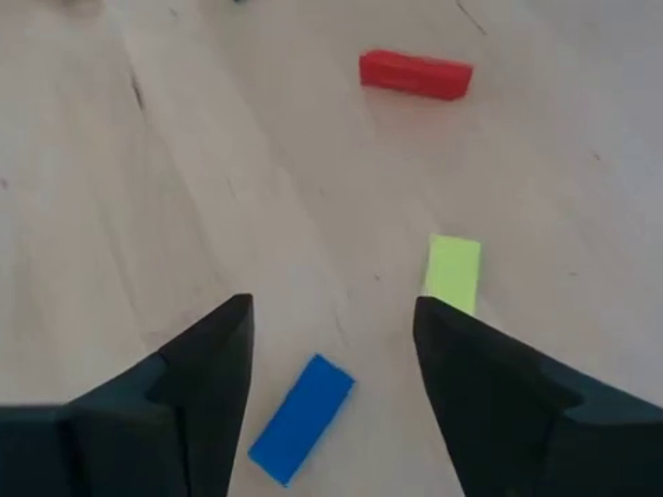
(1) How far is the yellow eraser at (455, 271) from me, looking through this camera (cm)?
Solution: 19.0 centimetres
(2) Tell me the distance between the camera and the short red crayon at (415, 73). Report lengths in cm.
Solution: 20.8 centimetres
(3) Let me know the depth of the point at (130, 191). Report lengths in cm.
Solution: 22.3 centimetres
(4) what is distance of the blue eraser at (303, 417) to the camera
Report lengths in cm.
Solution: 18.4 centimetres
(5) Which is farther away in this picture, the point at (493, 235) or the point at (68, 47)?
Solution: the point at (68, 47)
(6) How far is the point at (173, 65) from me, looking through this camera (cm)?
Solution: 23.8 centimetres
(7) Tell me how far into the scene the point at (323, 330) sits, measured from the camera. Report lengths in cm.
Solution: 19.6 centimetres
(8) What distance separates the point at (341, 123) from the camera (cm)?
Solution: 21.9 centimetres
